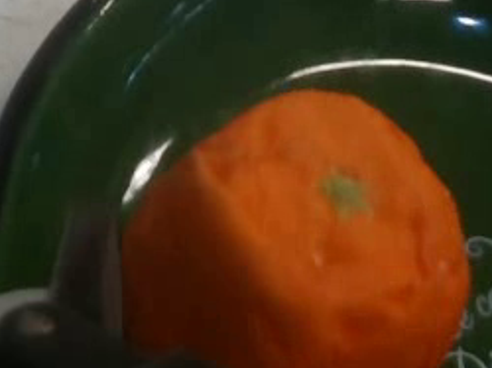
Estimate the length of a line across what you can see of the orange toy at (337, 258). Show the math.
Real size ≈ 6.0 cm
Edge pixels: (153, 182), (465, 312)
Size in pixels = √((465 − 153)² + (312 − 182)²) = 338 px
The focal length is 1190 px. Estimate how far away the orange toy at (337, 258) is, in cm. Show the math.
Depth = focal length × real size / size in pixels = 1190 × 6.0 / 338 = 21.1 cm
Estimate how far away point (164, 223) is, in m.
0.218
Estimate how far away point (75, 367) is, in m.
0.120
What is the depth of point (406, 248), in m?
0.205
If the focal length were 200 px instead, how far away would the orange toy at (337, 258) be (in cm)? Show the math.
Depth = focal length × real size / size in pixels = 200 × 6.0 / 338 = 3.6 cm
